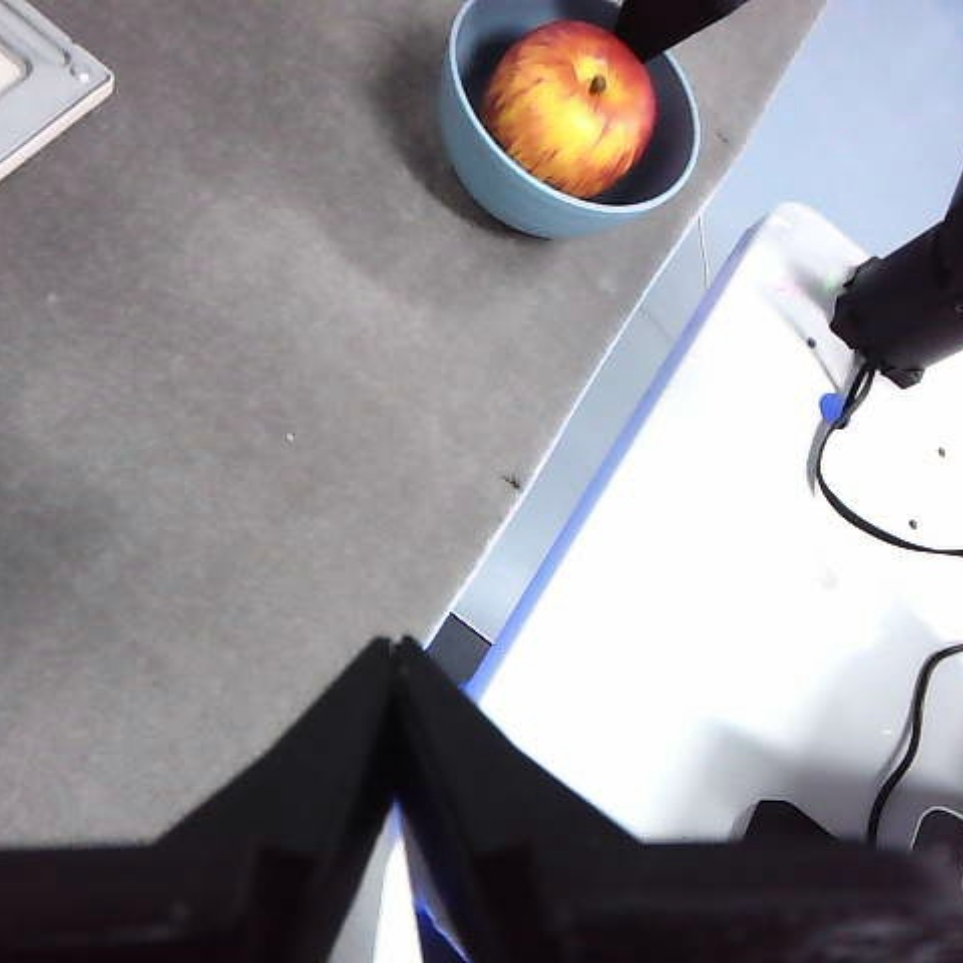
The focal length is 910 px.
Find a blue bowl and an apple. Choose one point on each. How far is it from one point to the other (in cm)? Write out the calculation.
Blue bowl: pixel (508, 191), depth ≈ 38.2 cm
Apple: pixel (570, 109), depth ≈ 37.8 cm
Offset across the image ≈ 4.1 cm
Depth offset = 38.2 - 37.8 = 0.4 cm
Total distance = sqrt(offset across the image^2 + depth offset^2) = sqrt(4.1^2 + 0.4^2) = 4.1 cm
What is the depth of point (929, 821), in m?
0.293
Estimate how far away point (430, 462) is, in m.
0.381
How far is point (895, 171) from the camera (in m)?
1.918
